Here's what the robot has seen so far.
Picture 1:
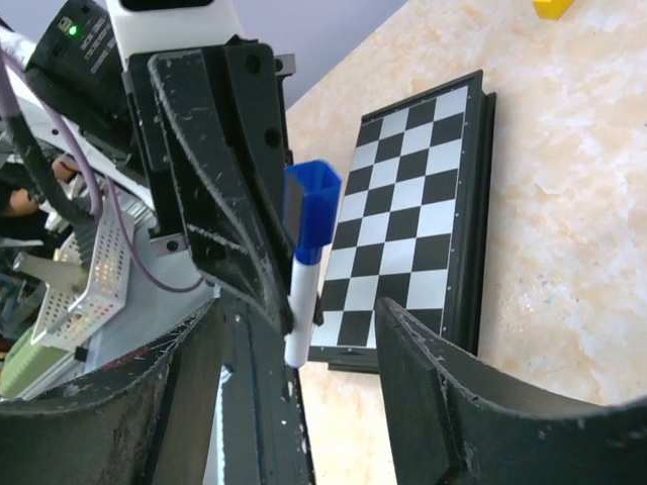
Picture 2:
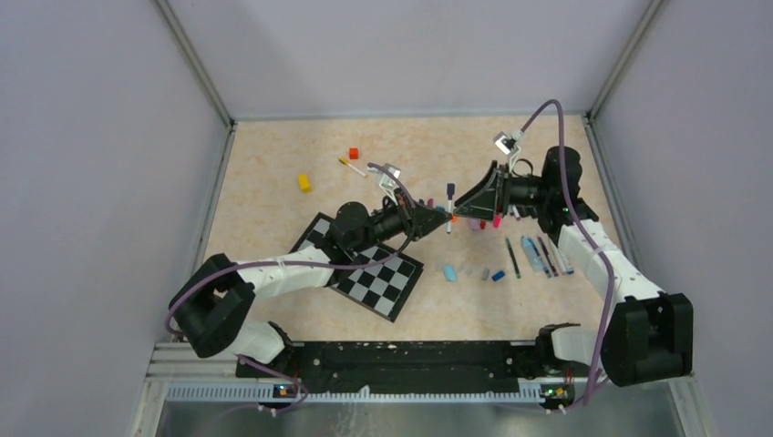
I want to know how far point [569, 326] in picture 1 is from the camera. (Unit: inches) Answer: 13.0in
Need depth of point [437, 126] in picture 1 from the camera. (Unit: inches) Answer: 18.4in
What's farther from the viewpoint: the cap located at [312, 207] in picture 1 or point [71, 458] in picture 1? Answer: the cap located at [312, 207] in picture 1
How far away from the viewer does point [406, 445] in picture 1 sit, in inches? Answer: 3.9in
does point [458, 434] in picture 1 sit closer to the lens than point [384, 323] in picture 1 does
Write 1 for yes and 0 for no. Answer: 1
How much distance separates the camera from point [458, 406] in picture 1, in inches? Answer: 2.7in
